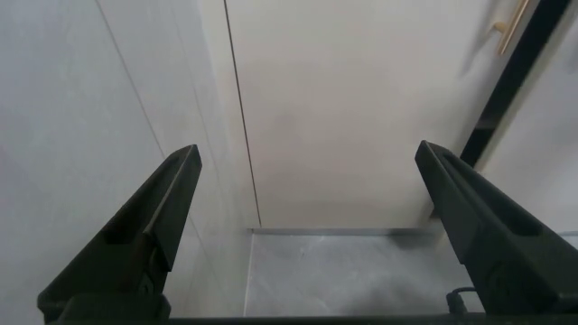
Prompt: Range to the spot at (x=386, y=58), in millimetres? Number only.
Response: 441

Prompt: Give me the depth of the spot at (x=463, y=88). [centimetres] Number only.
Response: 47.5

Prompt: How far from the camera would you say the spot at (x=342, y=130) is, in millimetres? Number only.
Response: 541

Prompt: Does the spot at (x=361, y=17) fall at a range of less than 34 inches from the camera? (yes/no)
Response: Yes

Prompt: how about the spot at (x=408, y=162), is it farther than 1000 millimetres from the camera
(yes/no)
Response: No

